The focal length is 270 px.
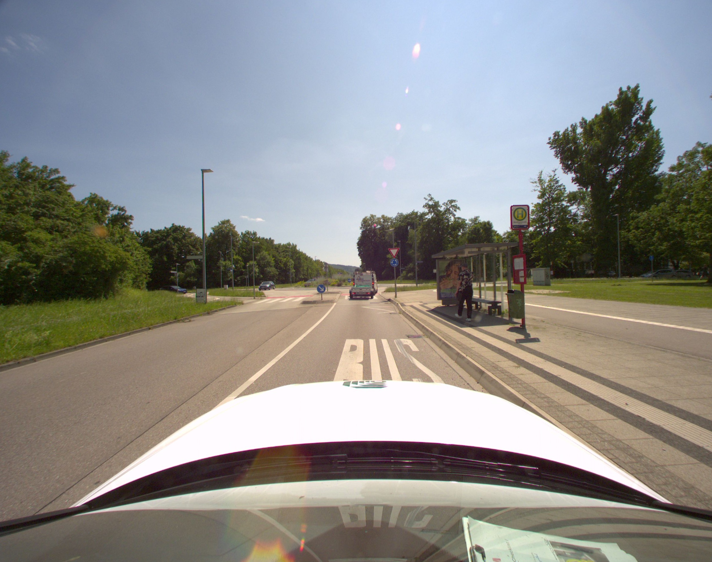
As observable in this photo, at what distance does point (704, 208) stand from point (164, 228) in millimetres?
90633

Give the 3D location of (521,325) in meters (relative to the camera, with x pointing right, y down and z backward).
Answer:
(4.12, 1.15, -6.83)

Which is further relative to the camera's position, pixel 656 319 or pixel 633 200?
pixel 633 200

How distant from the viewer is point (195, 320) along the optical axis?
12609 mm

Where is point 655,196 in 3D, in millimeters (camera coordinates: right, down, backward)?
(27681, -7643, -25005)

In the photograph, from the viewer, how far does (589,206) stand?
56.9 meters

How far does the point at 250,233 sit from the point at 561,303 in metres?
79.5

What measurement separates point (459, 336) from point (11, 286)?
75.4 feet

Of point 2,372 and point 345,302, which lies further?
point 345,302

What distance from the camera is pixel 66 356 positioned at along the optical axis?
21.1 feet

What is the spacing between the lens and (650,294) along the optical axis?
11.6m

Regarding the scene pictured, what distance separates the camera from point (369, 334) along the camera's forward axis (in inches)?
295

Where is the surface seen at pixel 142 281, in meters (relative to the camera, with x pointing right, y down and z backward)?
(-27.45, 0.27, -33.48)

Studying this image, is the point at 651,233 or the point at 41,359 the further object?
the point at 651,233

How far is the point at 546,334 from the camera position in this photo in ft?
19.0

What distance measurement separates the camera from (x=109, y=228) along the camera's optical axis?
25.5 m

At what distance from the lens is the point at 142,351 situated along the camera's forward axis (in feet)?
21.3

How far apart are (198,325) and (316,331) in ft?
19.4

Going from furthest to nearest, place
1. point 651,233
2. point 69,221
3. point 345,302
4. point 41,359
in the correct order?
point 651,233, point 69,221, point 345,302, point 41,359

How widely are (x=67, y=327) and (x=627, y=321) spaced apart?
1566 centimetres

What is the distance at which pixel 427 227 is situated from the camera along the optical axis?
6039cm

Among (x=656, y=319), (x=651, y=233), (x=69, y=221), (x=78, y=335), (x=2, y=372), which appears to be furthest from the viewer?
(x=651, y=233)

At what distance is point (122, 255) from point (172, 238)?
56286 mm
